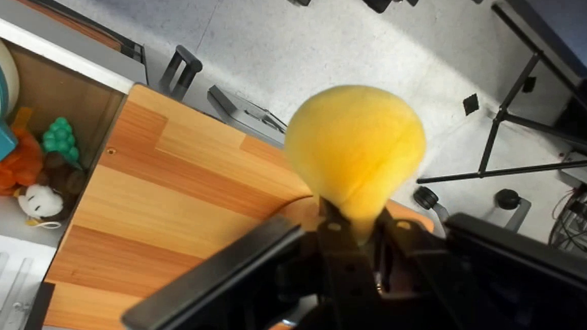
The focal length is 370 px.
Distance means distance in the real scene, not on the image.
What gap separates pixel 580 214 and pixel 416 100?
1.217m

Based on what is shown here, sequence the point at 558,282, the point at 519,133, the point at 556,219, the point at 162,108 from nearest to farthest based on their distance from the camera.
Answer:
the point at 558,282, the point at 162,108, the point at 519,133, the point at 556,219

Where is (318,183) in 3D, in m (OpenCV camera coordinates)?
(0.010, 0.007, 0.144)

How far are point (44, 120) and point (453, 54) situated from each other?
3.546ft

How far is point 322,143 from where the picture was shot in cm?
14.2

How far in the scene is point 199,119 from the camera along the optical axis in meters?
0.335

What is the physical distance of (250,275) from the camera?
0.327ft

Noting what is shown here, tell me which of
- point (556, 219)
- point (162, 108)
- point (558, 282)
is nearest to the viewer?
point (558, 282)

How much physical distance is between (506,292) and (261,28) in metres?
0.870

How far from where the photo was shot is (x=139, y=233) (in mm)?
356

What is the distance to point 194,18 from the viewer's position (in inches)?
32.66

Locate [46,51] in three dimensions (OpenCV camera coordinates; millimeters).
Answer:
(-179, -83, 272)

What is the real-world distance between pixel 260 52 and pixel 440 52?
1.783ft

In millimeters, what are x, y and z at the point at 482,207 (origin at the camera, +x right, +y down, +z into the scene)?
(770, 171, 1520)

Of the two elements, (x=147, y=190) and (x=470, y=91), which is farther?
(x=470, y=91)

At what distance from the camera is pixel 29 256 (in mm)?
317

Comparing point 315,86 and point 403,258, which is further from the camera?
point 315,86

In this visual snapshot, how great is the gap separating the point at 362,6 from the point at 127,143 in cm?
81.1

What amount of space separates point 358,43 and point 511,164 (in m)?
0.876

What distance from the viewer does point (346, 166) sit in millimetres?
138

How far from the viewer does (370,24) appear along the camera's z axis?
3.234 feet

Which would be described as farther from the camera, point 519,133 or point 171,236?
point 519,133

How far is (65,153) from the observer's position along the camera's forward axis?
0.355m
